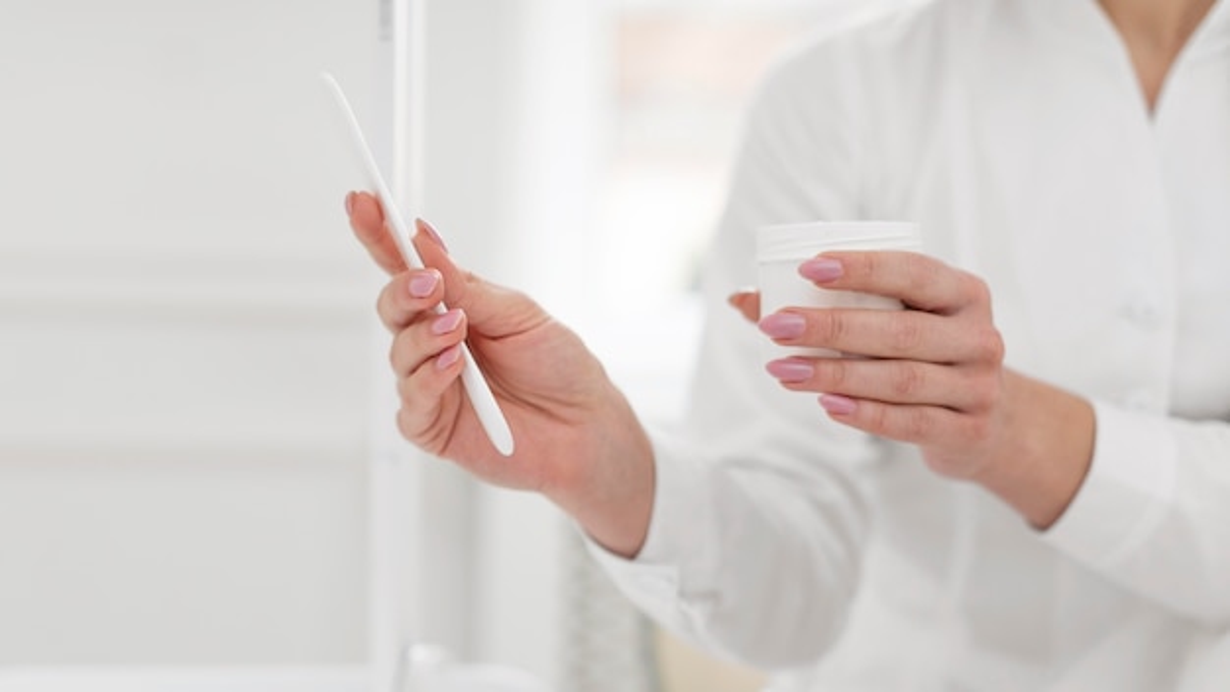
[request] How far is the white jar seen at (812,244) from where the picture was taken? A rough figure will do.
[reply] 4 ft
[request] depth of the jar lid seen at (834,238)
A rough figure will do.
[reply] 4 ft
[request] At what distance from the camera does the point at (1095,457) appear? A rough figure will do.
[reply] 4 ft
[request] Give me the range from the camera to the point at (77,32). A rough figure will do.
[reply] 4 ft
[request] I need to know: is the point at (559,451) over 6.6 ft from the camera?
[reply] No
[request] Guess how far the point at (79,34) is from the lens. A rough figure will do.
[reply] 4 ft
